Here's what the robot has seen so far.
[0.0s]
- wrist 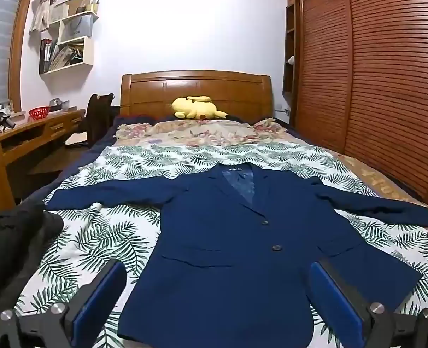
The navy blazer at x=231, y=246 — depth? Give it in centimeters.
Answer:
41.0cm
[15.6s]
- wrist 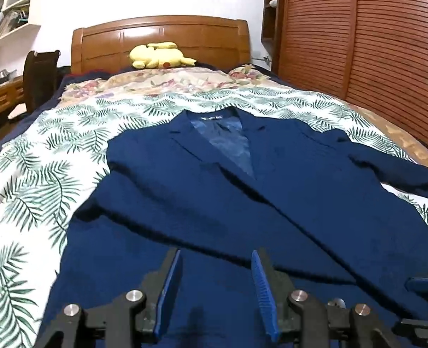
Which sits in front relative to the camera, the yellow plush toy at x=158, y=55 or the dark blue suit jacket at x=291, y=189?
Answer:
The dark blue suit jacket
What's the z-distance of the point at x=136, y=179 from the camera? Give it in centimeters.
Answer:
24.7cm
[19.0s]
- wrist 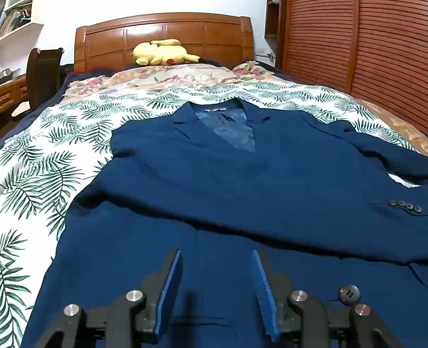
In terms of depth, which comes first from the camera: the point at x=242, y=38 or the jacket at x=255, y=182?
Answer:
The jacket at x=255, y=182
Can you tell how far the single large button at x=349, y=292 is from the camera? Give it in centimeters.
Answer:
12.1cm
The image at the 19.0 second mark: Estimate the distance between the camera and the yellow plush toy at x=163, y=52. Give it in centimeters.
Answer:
132.3cm
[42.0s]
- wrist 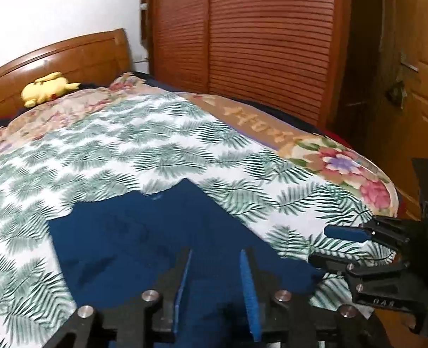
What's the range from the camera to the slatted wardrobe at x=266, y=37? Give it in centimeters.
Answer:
73.6cm
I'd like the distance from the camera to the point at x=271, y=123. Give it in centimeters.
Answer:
66.5cm
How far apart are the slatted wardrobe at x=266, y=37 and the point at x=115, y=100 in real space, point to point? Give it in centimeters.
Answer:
83.7cm
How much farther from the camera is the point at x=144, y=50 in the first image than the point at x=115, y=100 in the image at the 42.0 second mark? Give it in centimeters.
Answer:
73.6cm
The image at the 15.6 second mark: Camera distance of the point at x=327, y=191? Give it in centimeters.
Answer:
27.7cm
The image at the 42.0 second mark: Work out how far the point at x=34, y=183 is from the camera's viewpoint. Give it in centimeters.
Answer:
48.8cm
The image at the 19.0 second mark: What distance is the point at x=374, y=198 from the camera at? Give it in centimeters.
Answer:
22.3cm
